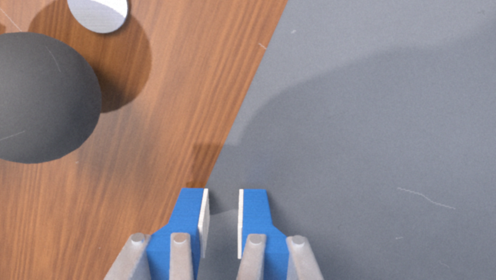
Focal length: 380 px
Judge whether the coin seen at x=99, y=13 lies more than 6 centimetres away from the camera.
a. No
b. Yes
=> b. Yes
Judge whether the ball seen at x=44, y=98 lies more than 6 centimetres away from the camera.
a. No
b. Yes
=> b. Yes
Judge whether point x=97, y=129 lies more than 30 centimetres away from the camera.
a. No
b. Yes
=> a. No
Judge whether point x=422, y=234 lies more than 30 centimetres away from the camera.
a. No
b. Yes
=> a. No
